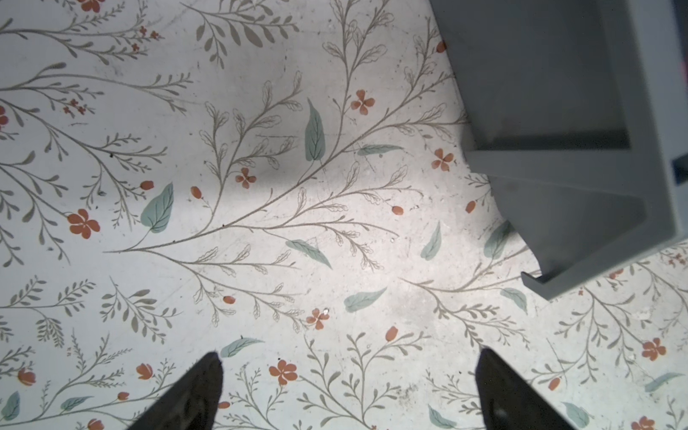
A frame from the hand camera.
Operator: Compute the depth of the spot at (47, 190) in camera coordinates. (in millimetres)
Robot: About 182 millimetres
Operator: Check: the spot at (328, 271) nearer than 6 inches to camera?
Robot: No
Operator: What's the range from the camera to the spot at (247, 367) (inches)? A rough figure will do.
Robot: About 8 inches
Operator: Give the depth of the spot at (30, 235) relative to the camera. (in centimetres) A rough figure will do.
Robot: About 19 centimetres
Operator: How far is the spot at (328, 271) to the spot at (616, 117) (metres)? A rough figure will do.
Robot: About 0.16 metres
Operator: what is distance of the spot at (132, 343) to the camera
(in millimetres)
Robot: About 204 millimetres
